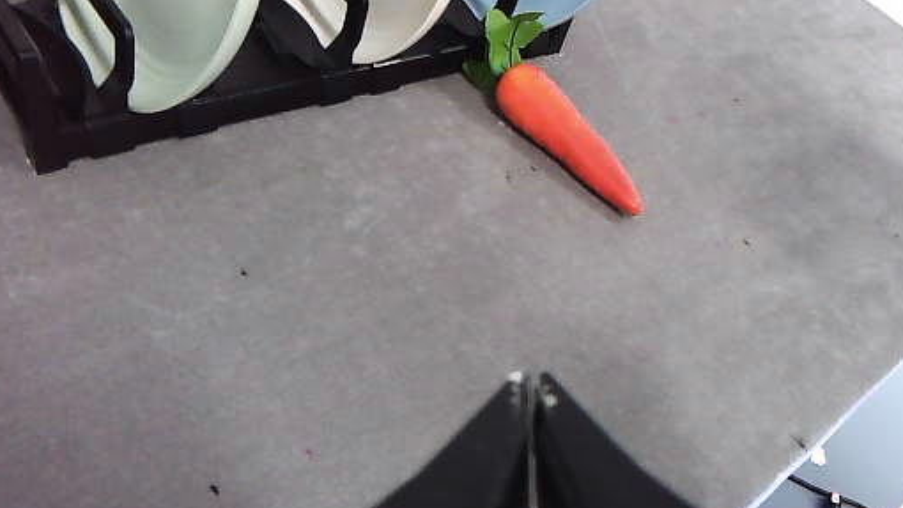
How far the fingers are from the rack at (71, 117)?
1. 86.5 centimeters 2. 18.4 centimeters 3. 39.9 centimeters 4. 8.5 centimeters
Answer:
3
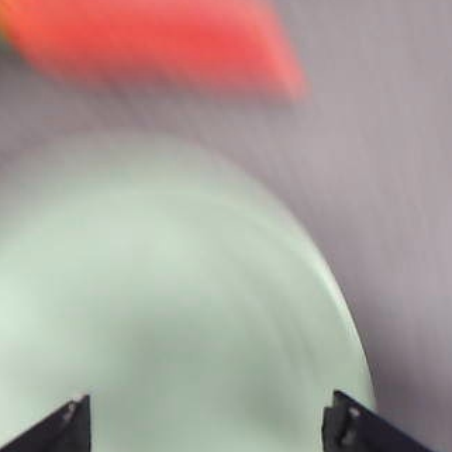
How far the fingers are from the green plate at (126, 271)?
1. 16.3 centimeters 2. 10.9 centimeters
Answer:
1
